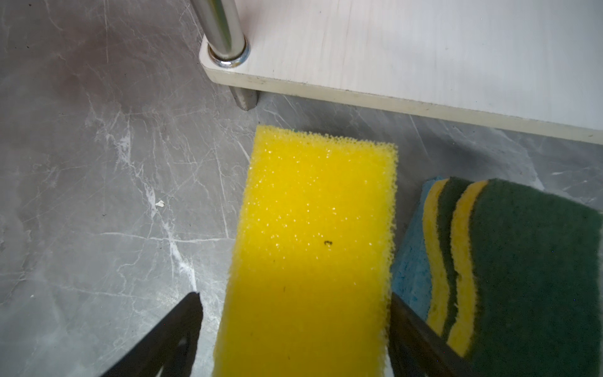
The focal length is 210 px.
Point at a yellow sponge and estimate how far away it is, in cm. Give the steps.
Position in the image: (306, 314)
Edge pixels: (234, 250), (388, 269)
Size in pixels = √((388 - 234)² + (269 - 250)²) = 155 px
Actual size ≈ 6.9 cm
Depth = focal length × actual size / size in pixels = 210 × 6.9 / 155 = 9.3 cm
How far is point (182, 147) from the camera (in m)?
0.211
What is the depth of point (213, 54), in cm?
15.2
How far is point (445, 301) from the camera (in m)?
0.147
